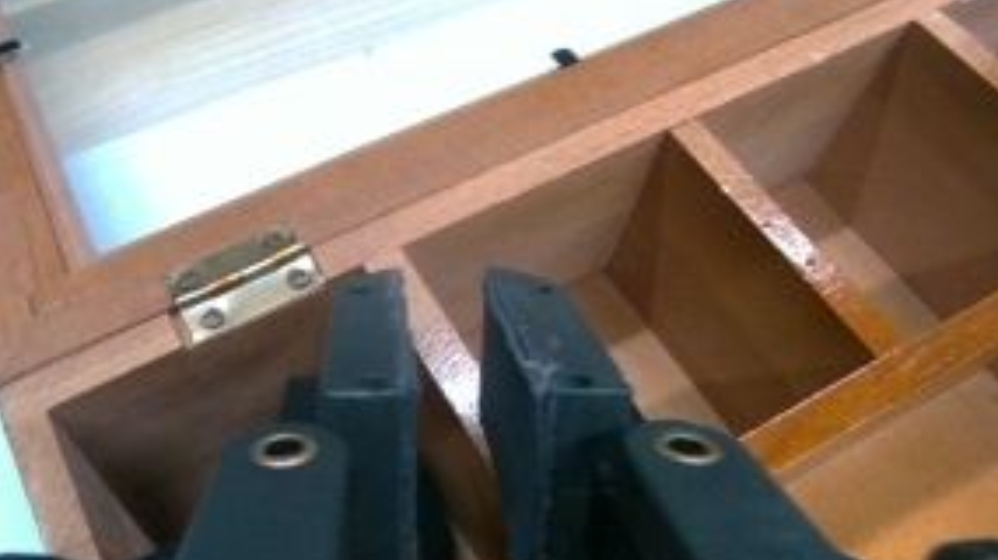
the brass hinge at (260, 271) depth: 14 cm
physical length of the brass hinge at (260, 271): 3 cm
